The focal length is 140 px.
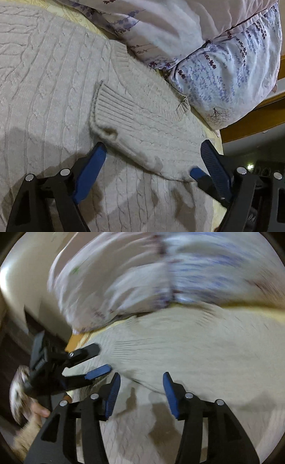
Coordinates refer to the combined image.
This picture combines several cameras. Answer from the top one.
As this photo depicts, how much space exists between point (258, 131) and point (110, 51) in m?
1.77

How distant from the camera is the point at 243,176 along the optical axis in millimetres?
59

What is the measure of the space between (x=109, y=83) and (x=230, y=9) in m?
0.21

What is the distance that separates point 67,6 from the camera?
119 millimetres

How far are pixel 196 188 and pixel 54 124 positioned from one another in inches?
11.24

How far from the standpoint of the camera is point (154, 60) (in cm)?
22.1

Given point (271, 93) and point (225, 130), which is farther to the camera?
point (225, 130)

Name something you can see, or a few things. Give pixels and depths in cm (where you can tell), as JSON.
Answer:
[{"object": "cream cable-knit sweater", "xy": [36, 76]}, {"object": "floral lilac pillow", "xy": [200, 26], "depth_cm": 17.9}, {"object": "ribbed cuff", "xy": [109, 105], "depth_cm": 14.4}]

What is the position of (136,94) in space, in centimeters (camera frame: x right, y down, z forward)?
(-0.8, -2.8, 18.6)

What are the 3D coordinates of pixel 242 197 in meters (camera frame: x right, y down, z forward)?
(0.048, 0.042, 0.047)

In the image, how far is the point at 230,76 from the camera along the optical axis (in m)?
0.25

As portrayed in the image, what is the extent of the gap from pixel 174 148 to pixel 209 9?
23.2cm

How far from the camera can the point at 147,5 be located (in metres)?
0.13

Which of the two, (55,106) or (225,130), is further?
(225,130)

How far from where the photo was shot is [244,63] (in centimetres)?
23.0

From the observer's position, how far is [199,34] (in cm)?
19.7

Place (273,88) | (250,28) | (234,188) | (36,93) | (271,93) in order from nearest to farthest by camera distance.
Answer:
1. (234,188)
2. (36,93)
3. (250,28)
4. (273,88)
5. (271,93)

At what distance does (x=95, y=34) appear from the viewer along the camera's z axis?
5.63 inches
